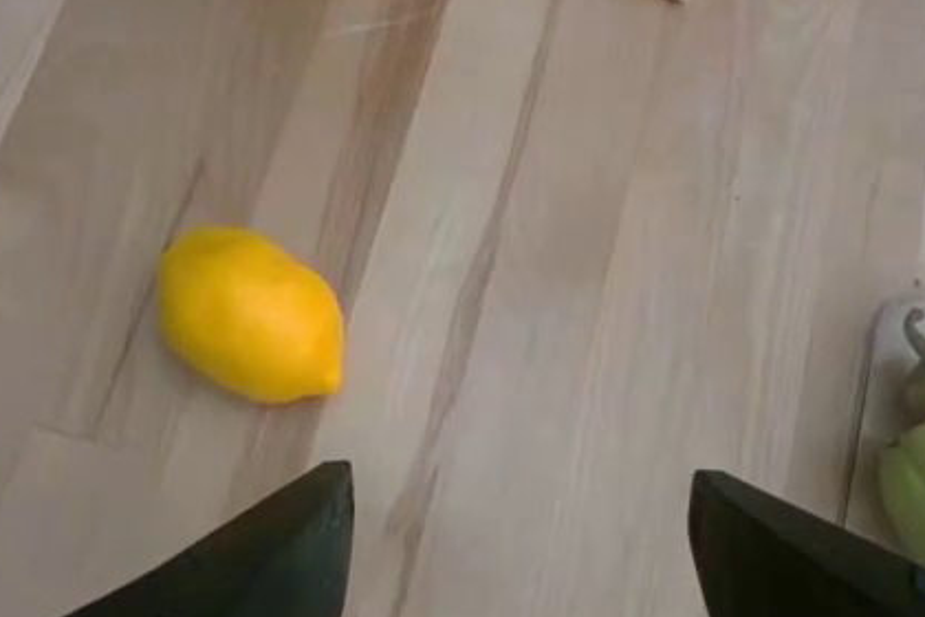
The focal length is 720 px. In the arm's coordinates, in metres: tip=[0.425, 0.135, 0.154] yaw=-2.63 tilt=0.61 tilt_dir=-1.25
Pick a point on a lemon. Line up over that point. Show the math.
Lemon: pixel (252, 314)
Spot straight below the gripper: (435, 522)
Error right in the picture ≈ -0.062 m
Error up in the picture ≈ 0.060 m
Picture right, in the arm's axes = (cos(yaw), sin(yaw)) = (cos(-2.63), sin(-2.63)) = (-0.872, -0.490)
Picture up, in the arm's axes = (-sin(yaw), cos(yaw)) = (0.490, -0.872)
Move = error right * picture right + error up * picture up = -0.062 * (-0.872, -0.490) + 0.060 * (0.490, -0.872) = (0.083, -0.022) m
Goal = tip + move = (0.425, 0.135) + (0.083, -0.022) = (0.508, 0.113) m
Length of the move = sqrt(0.083^2 + (-0.022)^2) = 0.086 m
Lined up to begin with (within 0.02 m)? 0.086 >= 0.02, so no
